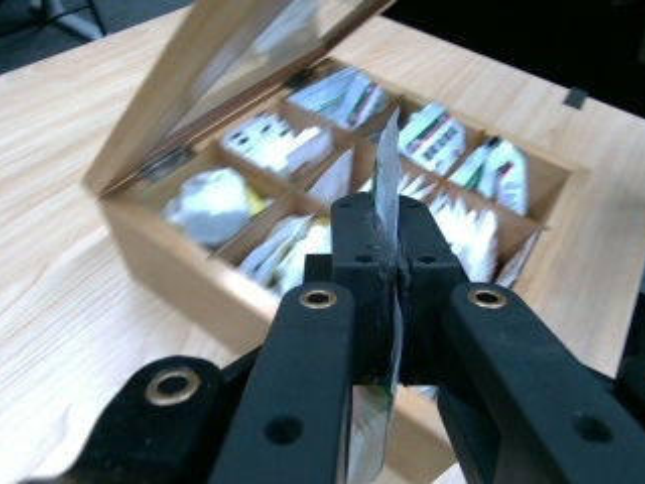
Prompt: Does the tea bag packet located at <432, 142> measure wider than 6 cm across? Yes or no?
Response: no

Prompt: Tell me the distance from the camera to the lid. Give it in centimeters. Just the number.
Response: 16.2

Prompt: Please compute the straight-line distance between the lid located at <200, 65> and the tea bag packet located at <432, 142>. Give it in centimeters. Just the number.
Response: 19.1

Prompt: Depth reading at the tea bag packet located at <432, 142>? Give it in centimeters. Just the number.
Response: 31.3

